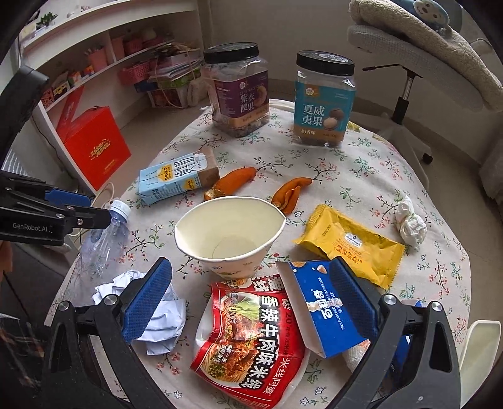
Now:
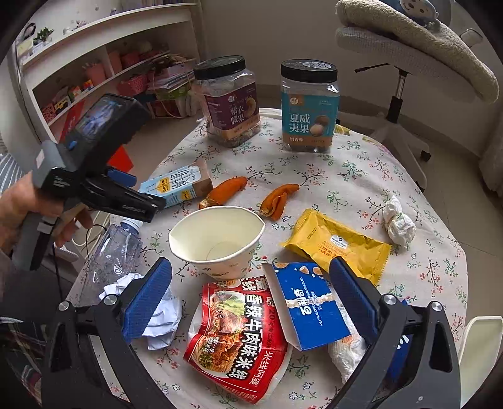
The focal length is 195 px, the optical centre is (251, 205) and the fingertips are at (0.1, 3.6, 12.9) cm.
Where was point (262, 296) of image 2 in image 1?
[277, 298]
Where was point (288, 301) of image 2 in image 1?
[309, 303]
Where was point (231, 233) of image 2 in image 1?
[245, 228]
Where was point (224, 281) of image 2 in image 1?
[233, 280]
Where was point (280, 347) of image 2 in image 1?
[297, 353]
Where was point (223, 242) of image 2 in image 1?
[235, 237]
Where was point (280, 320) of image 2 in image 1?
[298, 324]
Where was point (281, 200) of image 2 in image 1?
[294, 194]
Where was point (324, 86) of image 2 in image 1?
[341, 79]
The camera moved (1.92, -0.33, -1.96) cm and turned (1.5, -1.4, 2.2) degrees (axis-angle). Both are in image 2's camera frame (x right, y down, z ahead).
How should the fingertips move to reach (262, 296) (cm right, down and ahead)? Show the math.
In image 1: (277, 298)
Lens distortion: too large to triangulate
Depth: about 16.9 cm
Right of the camera: about 1.0 cm
Down from the camera: about 8.6 cm
Offset = (right, down, depth) - fingertips = (1.0, 8.6, 16.9) - (0.1, 3.6, 12.9) = (0.9, 5.0, 4.0) cm
Would closing now pinch that exact spot? no
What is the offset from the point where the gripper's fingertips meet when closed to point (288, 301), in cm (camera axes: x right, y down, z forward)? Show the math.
In image 1: (309, 303)
Lens distortion: too large to triangulate
Depth: about 14.5 cm
Right of the camera: about 3.0 cm
Down from the camera: about 7.9 cm
Offset = (right, down, depth) - fingertips = (3.0, 7.9, 14.5) - (0.1, 3.6, 12.9) = (2.9, 4.3, 1.6) cm
Would closing now pinch that exact spot? no
